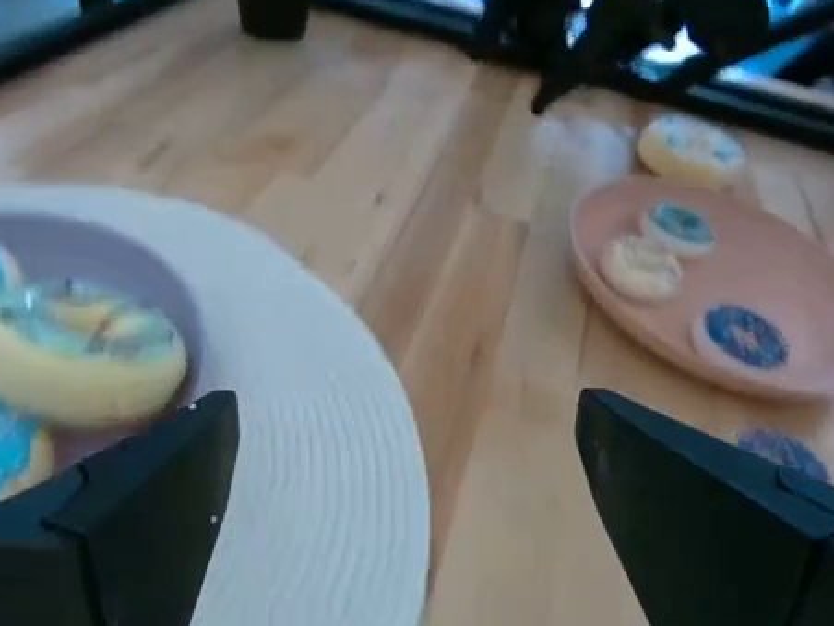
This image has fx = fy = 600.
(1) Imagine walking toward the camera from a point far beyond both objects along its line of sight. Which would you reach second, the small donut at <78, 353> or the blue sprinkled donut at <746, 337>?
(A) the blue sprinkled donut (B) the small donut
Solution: (B)
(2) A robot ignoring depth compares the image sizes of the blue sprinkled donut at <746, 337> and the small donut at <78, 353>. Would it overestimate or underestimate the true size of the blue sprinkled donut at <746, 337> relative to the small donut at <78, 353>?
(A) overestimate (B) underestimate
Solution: (B)
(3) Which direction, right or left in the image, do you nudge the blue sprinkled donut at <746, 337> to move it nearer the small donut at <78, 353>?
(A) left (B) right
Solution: (A)
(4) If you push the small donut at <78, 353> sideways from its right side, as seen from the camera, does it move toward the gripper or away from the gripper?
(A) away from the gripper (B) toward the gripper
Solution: (A)
